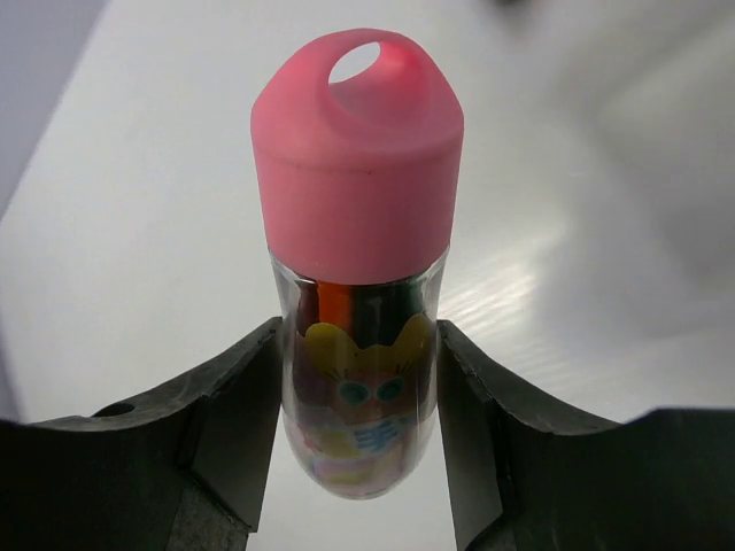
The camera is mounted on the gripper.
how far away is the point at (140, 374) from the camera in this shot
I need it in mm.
498 mm

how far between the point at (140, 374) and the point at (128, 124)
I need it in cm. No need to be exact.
27 cm

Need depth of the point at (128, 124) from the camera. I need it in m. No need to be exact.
0.47 m

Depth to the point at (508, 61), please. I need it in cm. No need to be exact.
25 cm

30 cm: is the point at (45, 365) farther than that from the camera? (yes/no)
Yes

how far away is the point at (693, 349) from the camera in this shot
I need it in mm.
209 mm

